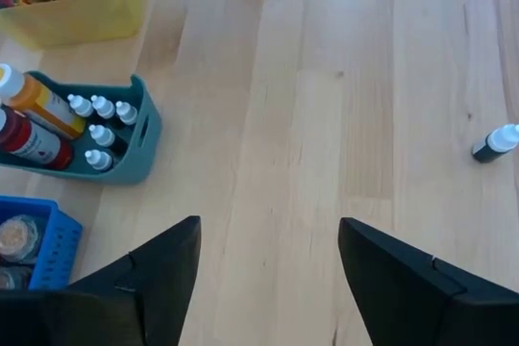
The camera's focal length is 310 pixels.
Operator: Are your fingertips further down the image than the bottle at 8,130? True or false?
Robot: True.
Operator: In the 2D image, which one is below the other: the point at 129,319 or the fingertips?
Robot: The point at 129,319.
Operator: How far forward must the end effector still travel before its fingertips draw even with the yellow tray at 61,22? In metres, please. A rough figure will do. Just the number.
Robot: 0.30
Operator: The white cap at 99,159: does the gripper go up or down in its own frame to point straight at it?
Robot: down
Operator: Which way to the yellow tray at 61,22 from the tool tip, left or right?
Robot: left
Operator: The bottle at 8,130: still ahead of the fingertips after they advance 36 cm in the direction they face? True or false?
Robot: False.
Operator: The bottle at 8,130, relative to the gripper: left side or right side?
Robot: left
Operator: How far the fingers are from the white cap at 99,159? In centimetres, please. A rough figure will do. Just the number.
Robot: 23
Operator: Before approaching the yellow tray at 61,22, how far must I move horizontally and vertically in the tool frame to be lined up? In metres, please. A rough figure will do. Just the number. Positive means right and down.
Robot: [-0.22, -0.10]
